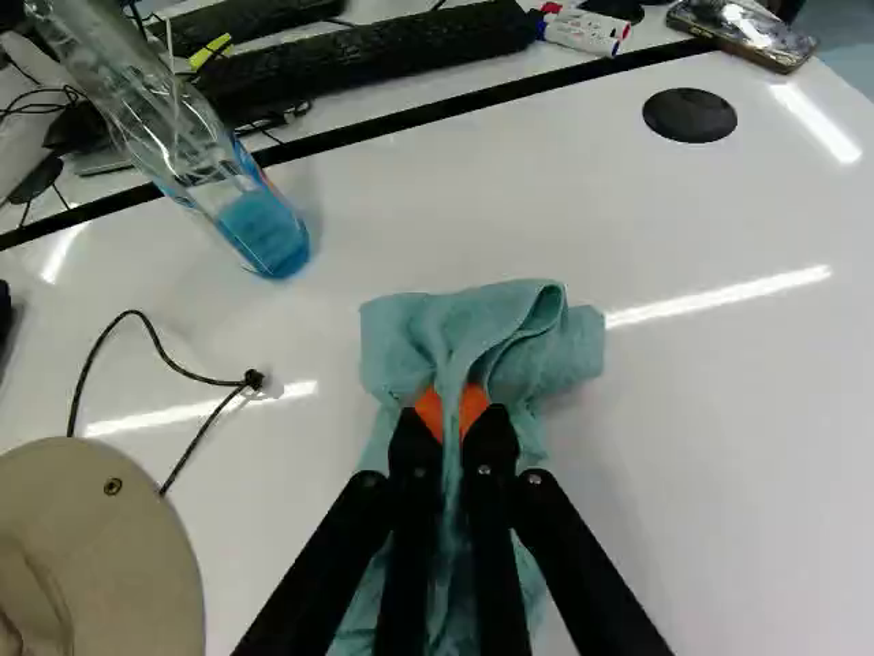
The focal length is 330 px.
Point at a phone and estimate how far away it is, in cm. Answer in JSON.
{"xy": [744, 30], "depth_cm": 35.8}
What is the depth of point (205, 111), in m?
0.210
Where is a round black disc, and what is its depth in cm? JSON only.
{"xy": [690, 115], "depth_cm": 33.1}
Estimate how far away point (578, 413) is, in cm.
22.8
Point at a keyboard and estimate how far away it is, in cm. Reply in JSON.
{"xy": [370, 62], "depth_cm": 40.0}
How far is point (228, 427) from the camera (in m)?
0.256
